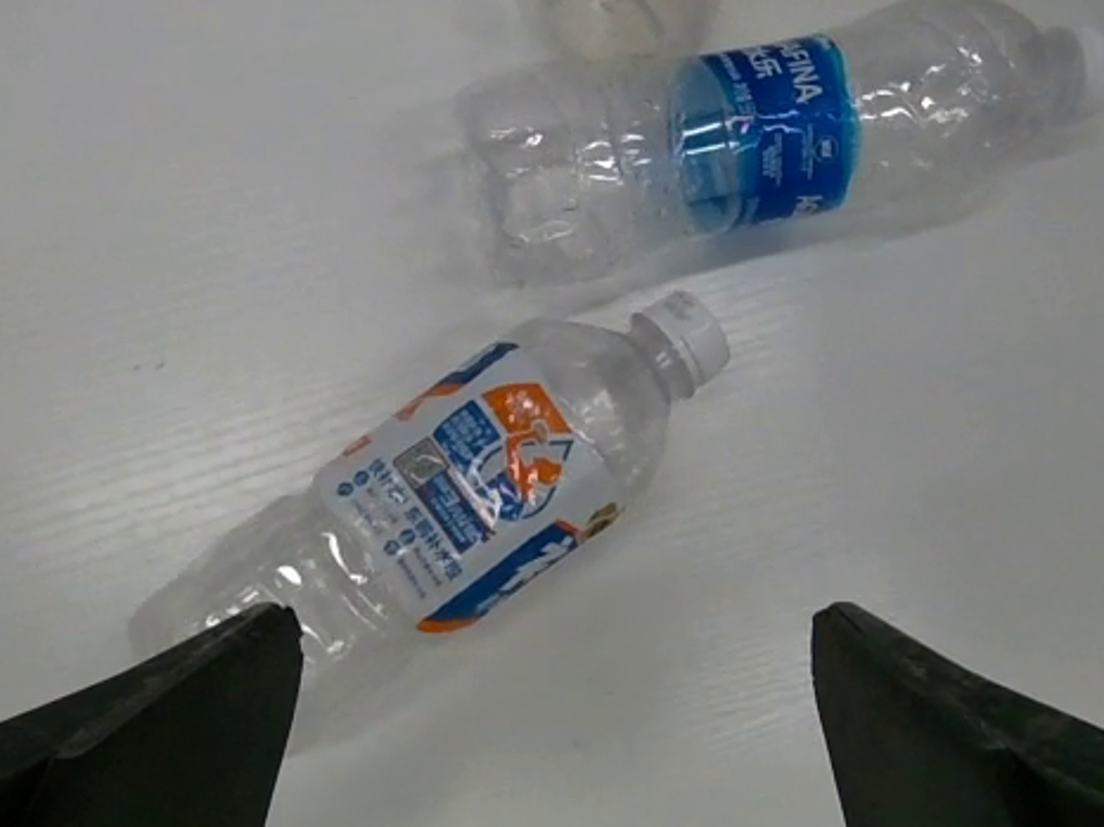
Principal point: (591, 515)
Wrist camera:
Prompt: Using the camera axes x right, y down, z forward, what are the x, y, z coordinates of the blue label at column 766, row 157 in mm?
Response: (53, -108, 279)

